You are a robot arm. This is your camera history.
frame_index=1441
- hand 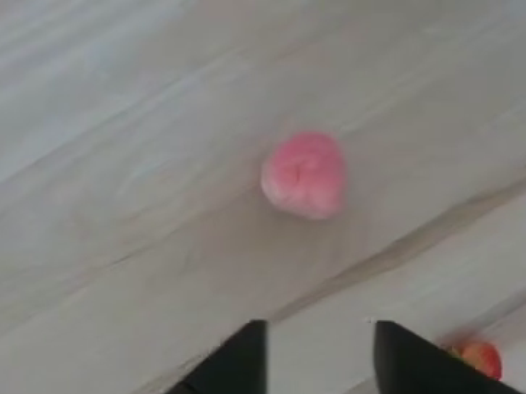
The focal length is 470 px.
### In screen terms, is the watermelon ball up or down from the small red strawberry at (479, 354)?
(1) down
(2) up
2

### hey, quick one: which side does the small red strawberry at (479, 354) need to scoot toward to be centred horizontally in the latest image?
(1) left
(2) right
1

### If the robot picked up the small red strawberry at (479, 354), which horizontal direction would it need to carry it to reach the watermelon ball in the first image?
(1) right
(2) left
2

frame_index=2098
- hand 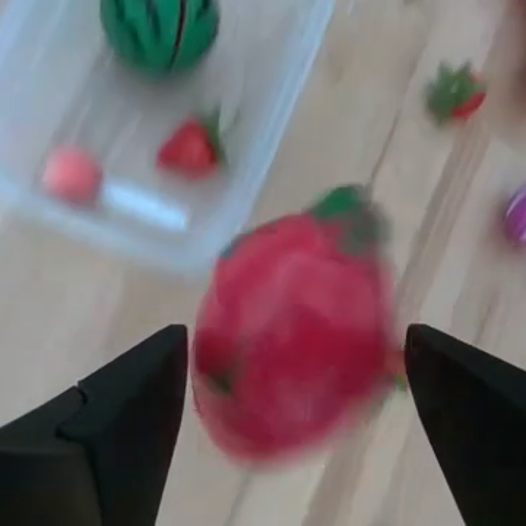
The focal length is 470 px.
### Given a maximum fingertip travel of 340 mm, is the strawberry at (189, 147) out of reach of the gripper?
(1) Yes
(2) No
2

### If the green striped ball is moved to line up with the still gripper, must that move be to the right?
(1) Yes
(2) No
1

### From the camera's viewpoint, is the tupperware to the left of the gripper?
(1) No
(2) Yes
2

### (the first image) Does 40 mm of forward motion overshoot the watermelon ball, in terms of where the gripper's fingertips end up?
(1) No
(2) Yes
1

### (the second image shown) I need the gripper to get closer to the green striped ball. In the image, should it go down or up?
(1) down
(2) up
2

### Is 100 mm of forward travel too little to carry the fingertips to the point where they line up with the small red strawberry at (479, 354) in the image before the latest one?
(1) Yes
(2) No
2

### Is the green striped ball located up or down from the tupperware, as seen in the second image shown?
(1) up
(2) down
1

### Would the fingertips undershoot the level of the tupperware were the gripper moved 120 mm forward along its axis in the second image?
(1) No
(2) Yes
2

